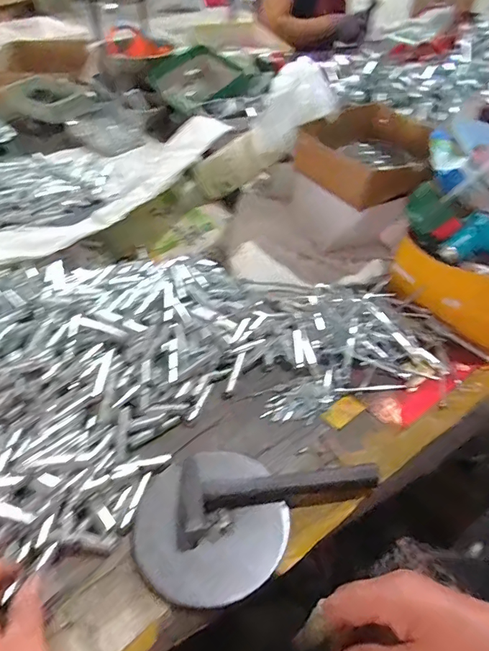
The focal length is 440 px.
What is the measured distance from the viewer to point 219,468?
40.9 centimetres

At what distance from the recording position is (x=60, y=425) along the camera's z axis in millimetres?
410

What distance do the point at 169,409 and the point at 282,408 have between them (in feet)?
0.388

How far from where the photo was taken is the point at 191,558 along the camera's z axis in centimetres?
35.4

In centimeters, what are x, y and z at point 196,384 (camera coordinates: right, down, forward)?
(-5.2, 6.3, 47.8)

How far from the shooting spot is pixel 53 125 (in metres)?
1.009

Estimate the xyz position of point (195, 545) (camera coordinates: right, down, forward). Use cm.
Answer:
(-4.0, 18.0, 36.3)

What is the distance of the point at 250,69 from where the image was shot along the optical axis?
1.071 metres

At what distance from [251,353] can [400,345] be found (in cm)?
17.8

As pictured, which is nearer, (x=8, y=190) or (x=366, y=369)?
(x=366, y=369)

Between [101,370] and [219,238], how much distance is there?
35.3 centimetres

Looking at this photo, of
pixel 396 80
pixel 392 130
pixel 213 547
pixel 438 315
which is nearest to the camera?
pixel 213 547

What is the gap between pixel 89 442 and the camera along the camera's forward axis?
0.413m

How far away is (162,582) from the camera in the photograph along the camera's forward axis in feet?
1.119

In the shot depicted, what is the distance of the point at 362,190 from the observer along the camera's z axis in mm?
602

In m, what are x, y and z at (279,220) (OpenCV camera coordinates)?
(0.061, -0.182, 0.772)

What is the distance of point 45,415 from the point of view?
0.409m

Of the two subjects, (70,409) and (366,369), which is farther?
(366,369)

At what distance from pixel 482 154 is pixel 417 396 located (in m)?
0.371

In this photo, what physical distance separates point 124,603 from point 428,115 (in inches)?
43.03

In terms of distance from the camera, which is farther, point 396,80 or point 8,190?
point 396,80

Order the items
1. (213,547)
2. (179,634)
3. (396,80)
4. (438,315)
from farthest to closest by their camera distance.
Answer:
1. (396,80)
2. (438,315)
3. (213,547)
4. (179,634)

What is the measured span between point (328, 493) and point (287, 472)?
0.134 ft
